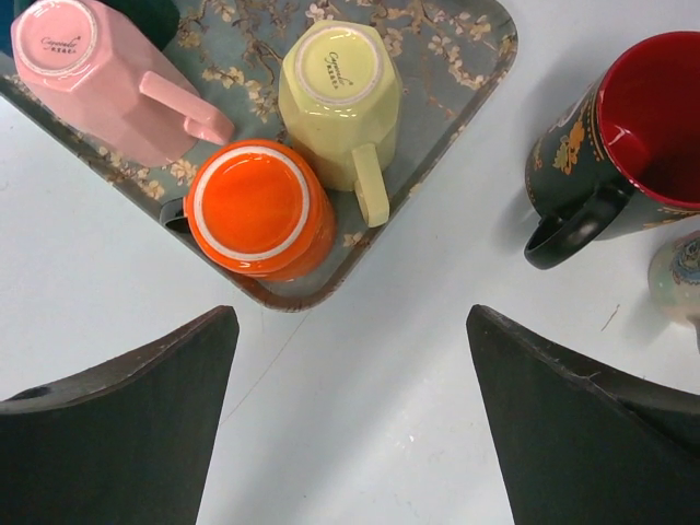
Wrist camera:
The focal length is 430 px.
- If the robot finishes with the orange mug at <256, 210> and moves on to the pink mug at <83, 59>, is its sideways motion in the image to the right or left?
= left
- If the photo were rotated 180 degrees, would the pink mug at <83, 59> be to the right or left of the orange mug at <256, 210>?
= right
